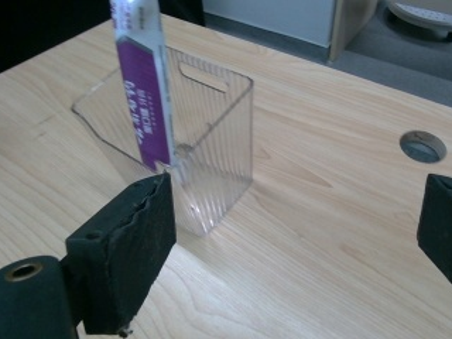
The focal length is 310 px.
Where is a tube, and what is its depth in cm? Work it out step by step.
Pixel: (143, 85)
Endpoints: (125, 85), (167, 79)
Span in the image = sqrt((167 - 125)^2 + (85 - 79)^2) = 42 px
Physical span: about 3.3 cm
Depth = focal length * physical span / span in the image = 310 * 3.3 / 42 = 24.4 cm
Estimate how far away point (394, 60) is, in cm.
148.9
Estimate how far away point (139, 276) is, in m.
0.07
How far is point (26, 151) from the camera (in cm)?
34.2
